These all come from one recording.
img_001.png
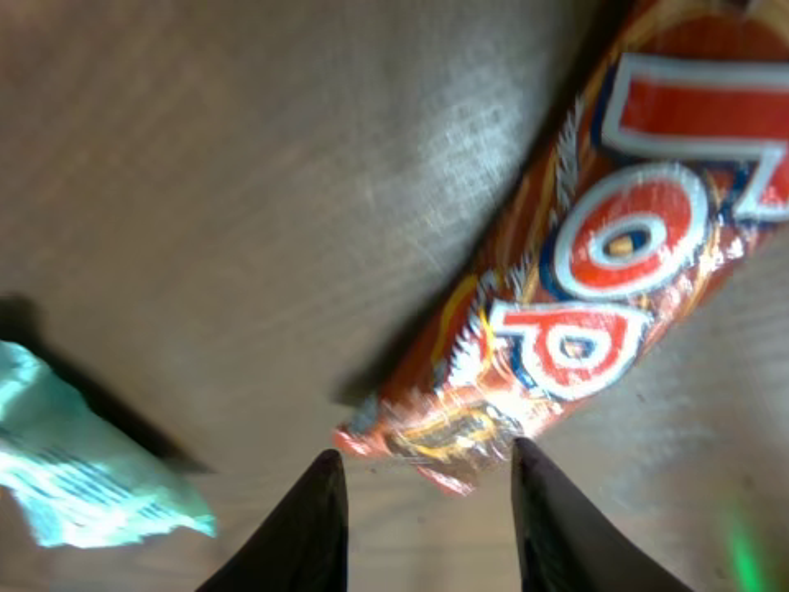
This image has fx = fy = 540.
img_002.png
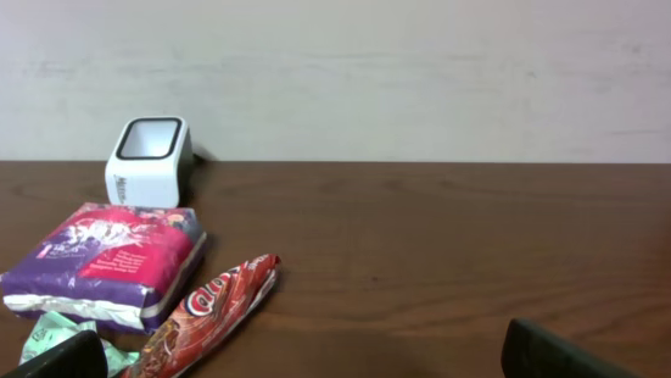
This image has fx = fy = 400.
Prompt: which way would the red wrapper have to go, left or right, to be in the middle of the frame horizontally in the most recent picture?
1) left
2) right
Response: 2)

